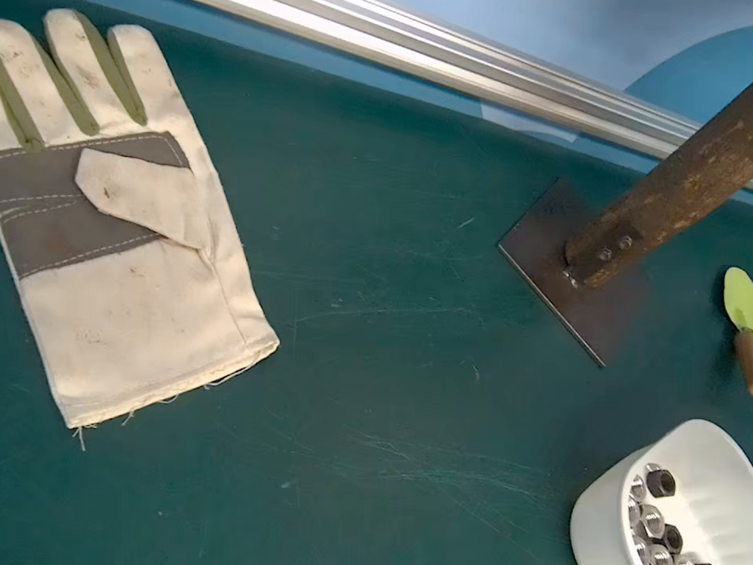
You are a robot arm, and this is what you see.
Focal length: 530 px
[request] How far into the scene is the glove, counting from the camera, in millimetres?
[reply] It's 332 mm away.
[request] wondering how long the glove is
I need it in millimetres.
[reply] 222 mm.
